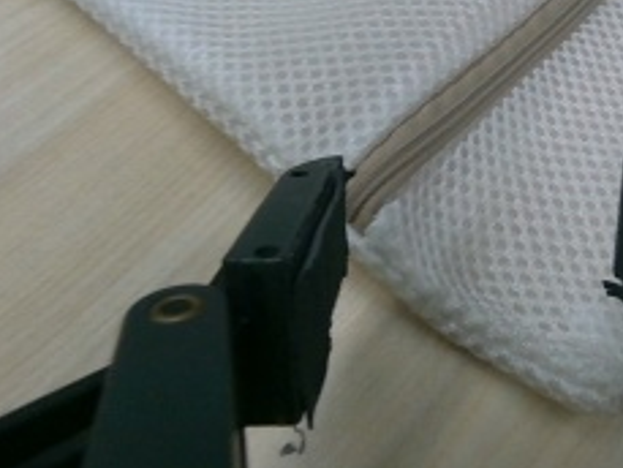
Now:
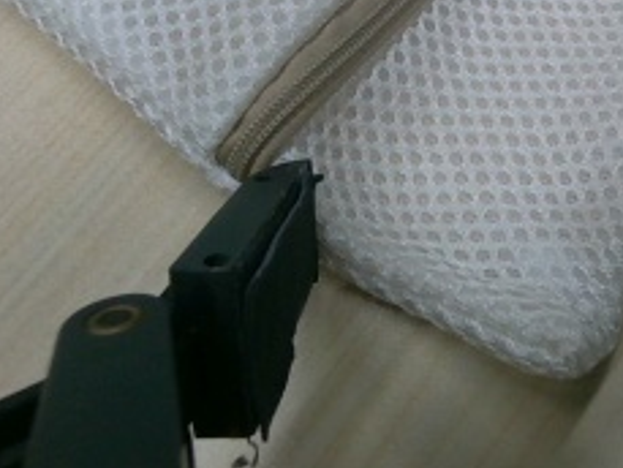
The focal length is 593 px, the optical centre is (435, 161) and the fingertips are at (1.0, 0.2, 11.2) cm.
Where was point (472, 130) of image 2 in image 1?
[529, 207]
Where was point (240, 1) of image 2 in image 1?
[359, 79]
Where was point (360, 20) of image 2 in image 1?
[451, 104]
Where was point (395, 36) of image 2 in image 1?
[474, 122]
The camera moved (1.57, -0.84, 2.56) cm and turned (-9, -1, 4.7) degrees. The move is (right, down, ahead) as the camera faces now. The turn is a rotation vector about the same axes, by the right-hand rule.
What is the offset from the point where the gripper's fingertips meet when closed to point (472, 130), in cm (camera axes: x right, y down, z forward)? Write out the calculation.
Match in image 1: (529, 207)
Lens distortion: small
With the camera's turn undone = (529, 207) rotated by (9, 1, -4.7) degrees = (539, 105)
Disparity in x = 539 - 472 = 67 px
Pixels from centre = 539 - 435 = 104 px
Depth = (focal length * move right - pixels from centre * move ahead) / disparity = (593 * 1.57 - 104 * 2.56) / 67 = (931.01 - 266.24) / 67 = 664.77 / 67 = 9.9 cm
Right of the camera = (x - centre x) * depth / focal length = (472 - 435) * 9.9 / 593 = 0.6 cm
Down from the camera = (y - centre y) * depth / focal length = (130 - 161) * 9.9 / 593 = -0.5 cm
Offset = (right, down, depth) - fingertips = (0.6, -0.5, 9.9) - (1.0, 0.2, 11.2) = (-0.4, -0.7, -1.3) cm
Is that point where the fingertips would close? maybe
